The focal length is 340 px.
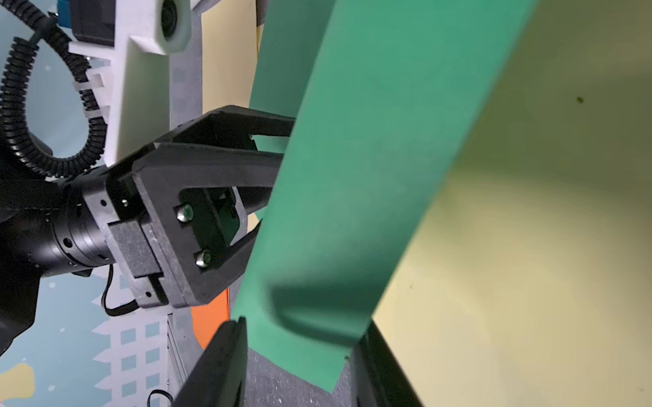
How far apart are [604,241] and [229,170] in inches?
4.96

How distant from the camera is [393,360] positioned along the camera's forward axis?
0.087 m

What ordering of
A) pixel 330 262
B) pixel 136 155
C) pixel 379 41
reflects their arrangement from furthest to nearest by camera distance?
1. pixel 136 155
2. pixel 330 262
3. pixel 379 41

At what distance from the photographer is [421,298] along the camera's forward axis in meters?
0.166

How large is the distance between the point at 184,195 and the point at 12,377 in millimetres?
816

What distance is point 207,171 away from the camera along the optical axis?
0.134 meters

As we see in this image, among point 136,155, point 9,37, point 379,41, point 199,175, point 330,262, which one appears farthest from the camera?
point 9,37

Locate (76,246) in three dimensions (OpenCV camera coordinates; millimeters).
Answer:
(-142, 22, 182)

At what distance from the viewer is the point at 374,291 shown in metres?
0.087

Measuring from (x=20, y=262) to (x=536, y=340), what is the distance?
266 millimetres

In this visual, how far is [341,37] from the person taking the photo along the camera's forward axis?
0.199 ft

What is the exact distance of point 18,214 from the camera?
0.182m

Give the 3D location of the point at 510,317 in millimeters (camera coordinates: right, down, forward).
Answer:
(65, 37, 134)

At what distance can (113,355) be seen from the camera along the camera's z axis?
0.745 meters

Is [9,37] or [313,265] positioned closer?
[313,265]

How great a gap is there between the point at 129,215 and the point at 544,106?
6.56 inches

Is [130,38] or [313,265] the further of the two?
[130,38]

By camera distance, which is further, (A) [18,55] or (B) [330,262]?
(A) [18,55]

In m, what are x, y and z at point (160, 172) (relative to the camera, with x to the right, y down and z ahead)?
(-0.068, -0.012, 0.130)

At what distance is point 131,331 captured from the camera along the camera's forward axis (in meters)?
0.756

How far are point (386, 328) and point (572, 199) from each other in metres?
0.107

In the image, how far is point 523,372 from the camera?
0.134 metres

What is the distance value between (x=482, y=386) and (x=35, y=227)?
0.783 feet
